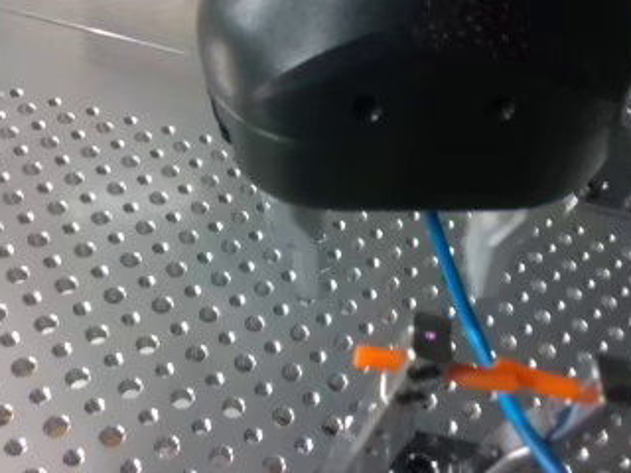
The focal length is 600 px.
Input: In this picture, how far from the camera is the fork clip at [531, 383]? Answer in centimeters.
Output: 8.1 cm
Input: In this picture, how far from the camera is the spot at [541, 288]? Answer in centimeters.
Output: 31.2 cm
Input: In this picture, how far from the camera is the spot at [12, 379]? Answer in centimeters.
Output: 23.2 cm
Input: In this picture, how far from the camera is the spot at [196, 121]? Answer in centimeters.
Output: 34.2 cm
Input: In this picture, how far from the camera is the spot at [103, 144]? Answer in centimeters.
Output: 31.7 cm
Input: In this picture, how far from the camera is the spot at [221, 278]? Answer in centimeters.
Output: 28.0 cm
